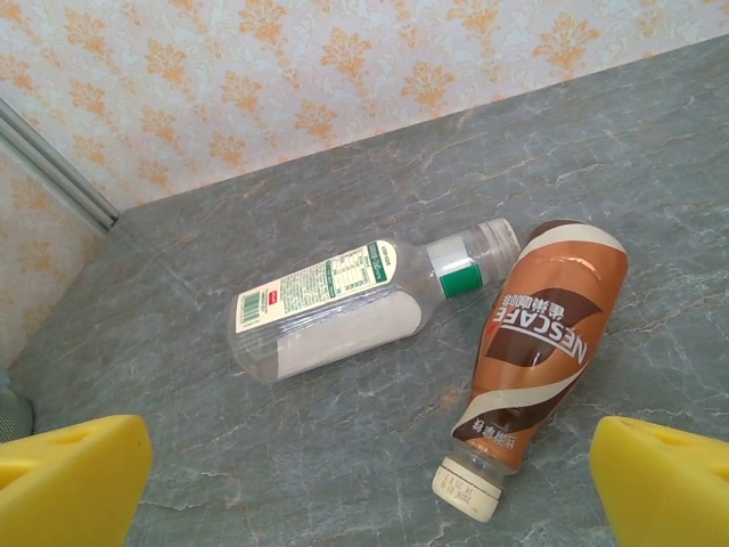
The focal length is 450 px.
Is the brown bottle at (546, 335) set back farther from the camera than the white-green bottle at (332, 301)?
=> no
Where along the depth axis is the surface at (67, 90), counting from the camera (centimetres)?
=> 57.7 centimetres
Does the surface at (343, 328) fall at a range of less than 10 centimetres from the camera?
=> no
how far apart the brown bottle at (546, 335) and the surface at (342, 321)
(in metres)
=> 0.126 metres
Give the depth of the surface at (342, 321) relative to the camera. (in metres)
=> 0.290 metres
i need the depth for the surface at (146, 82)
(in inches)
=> 21.6 inches
